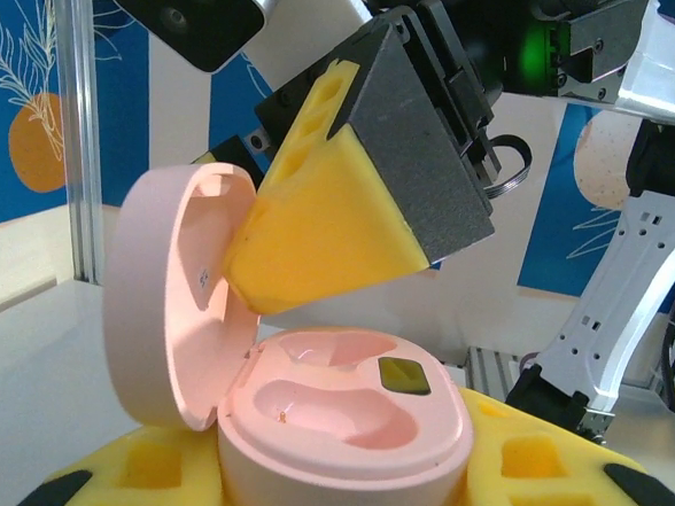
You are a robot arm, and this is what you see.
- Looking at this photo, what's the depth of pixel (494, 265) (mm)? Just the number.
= 722
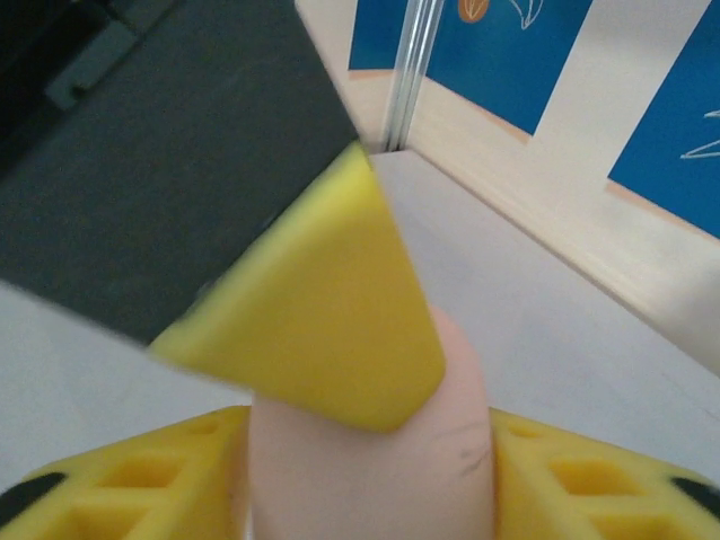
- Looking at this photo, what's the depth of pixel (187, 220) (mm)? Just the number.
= 54
